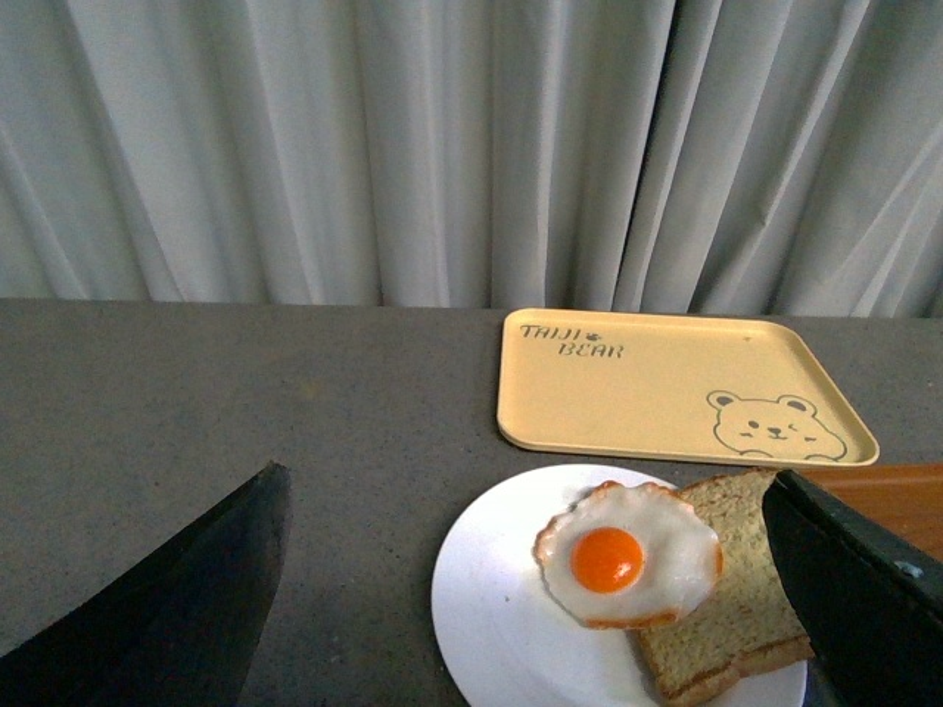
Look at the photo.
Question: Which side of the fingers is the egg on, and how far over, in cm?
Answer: 7.9 centimetres to the right

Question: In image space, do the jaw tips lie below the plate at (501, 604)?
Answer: no

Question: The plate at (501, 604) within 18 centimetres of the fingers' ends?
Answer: no

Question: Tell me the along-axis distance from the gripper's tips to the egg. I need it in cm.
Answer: 15.3 centimetres

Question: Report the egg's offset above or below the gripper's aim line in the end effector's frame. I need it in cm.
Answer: 19.1 centimetres down

